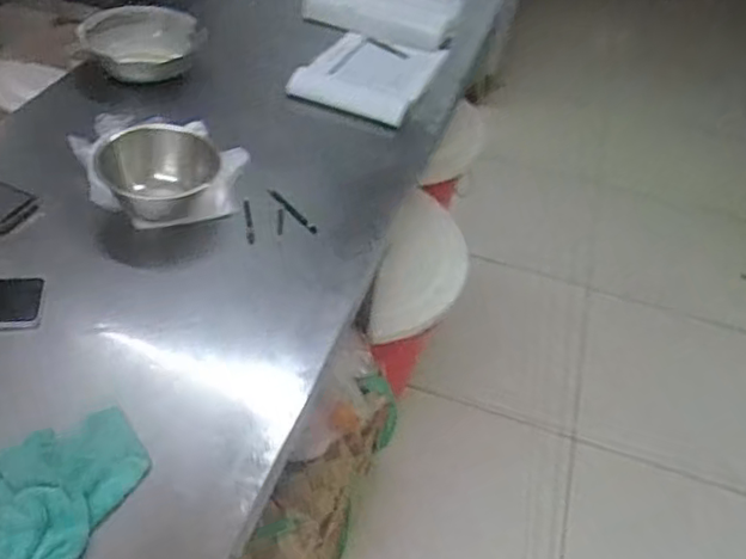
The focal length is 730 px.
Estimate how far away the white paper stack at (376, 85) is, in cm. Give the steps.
Opposite edges: (285, 91), (447, 51)
Actual span ≈ 32.0 cm
Apparent span = sqrt((447 - 285)^2 + (91 - 51)^2) = 167 px
Distance = focal length * actual span / apparent span = 730 * 32.0 / 167 = 139.9 cm
